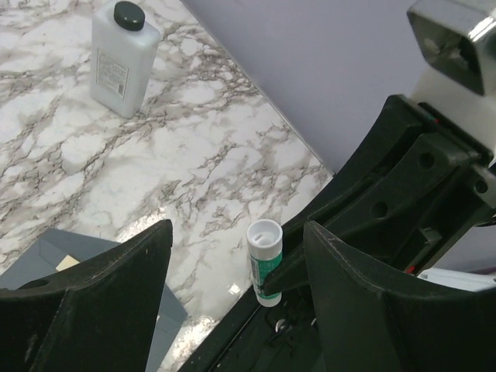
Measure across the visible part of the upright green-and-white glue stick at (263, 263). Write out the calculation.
True span ≈ 1.7 cm
Edges: (250, 263), (280, 263)
Span in pixels = 280 - 250 = 30 px
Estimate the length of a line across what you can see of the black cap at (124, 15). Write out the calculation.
True span ≈ 3.5 cm
Edges: (114, 15), (144, 15)
Span in pixels = 144 - 114 = 30 px
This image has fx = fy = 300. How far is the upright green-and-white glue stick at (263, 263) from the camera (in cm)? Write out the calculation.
Depth = focal length × true span / span in pixels = 300 × 1.7 / 30 = 17.0 cm
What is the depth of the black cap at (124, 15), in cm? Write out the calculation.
Depth = focal length × true span / span in pixels = 300 × 3.5 / 30 = 35.0 cm
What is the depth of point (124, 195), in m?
0.457
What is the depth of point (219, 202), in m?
0.526
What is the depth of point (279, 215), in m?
0.574
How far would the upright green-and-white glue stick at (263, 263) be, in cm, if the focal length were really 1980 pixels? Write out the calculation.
Depth = focal length × true span / span in pixels = 1980 × 1.7 / 30 = 112.2 cm
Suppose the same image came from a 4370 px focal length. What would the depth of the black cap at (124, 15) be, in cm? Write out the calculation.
Depth = focal length × true span / span in pixels = 4370 × 3.5 / 30 = 509.8 cm
